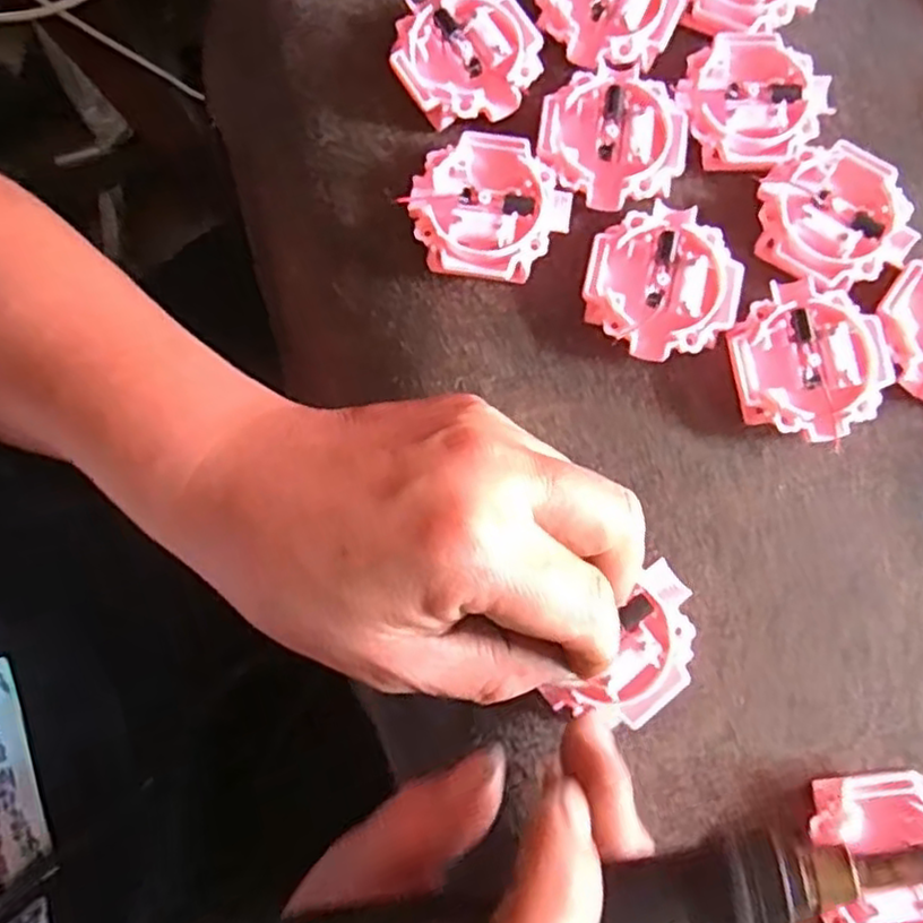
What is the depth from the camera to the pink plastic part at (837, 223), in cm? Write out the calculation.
Edges: (757, 238), (919, 238)
Actual size parallel to the image plane ≈ 5.9 cm
Size in the image = 919 - 757 = 162 px
Focal length ≈ 770 px
Distance = focal length × actual size / size in the image = 770 × 5.9 / 162 = 28.0 cm
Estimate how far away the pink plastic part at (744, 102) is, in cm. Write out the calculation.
Edges: (676, 99), (827, 99)
Actual size parallel to the image plane ≈ 5.7 cm
Size in the image = 827 - 676 = 151 px
Distance = focal length × actual size / size in the image = 770 × 5.7 / 151 = 29.1 cm
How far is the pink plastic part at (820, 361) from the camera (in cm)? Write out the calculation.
Edges: (729, 363), (892, 363)
Actual size parallel to the image plane ≈ 5.7 cm
Size in the image = 892 - 729 = 163 px
Distance = focal length × actual size / size in the image = 770 × 5.7 / 163 = 26.9 cm
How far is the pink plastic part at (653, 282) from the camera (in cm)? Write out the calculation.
Edges: (583, 283), (743, 283)
Actual size parallel to the image plane ≈ 5.7 cm
Size in the image = 743 - 583 = 160 px
Distance = focal length × actual size / size in the image = 770 × 5.7 / 160 = 27.4 cm
